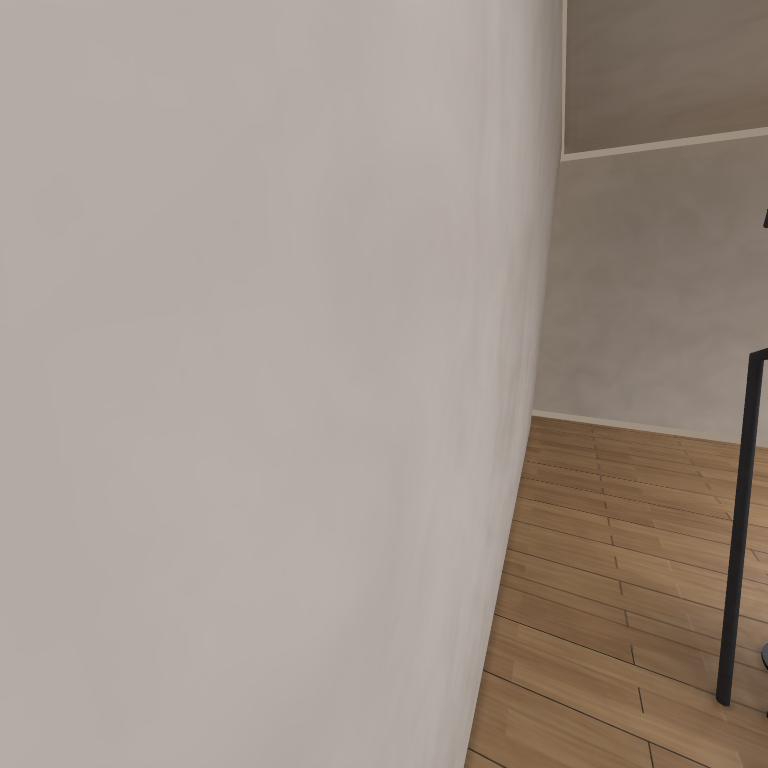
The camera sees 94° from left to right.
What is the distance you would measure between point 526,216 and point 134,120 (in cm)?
135.0

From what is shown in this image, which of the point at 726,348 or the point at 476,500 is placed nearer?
the point at 476,500

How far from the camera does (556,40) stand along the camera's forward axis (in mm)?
1545

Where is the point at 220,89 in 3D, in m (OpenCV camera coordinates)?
(-0.064, -0.115, 0.141)

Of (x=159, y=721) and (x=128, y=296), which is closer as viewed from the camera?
(x=128, y=296)

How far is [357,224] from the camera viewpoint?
9.61 inches

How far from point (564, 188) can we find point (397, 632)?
490.5cm

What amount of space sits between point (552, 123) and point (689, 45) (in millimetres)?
866

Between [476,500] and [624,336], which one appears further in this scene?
[624,336]

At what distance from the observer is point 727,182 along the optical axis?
3.532 metres

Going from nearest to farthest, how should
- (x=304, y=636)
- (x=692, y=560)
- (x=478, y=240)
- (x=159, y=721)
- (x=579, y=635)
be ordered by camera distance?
(x=159, y=721)
(x=304, y=636)
(x=478, y=240)
(x=579, y=635)
(x=692, y=560)

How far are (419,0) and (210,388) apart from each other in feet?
1.176

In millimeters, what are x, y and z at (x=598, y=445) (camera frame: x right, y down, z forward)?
(2345, 672, 3927)

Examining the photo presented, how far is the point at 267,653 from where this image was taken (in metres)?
0.207

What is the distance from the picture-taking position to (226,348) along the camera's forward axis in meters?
0.157

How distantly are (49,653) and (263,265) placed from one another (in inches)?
6.24

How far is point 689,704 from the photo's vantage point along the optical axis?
1.602 m

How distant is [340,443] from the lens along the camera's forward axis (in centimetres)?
25.6

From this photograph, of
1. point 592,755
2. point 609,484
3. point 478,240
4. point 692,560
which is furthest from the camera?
point 609,484

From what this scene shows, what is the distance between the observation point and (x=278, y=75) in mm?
167

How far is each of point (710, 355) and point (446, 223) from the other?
5.001 meters

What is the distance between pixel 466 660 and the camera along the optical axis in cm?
109.8

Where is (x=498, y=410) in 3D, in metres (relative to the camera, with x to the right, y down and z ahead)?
(0.359, 0.083, 1.126)
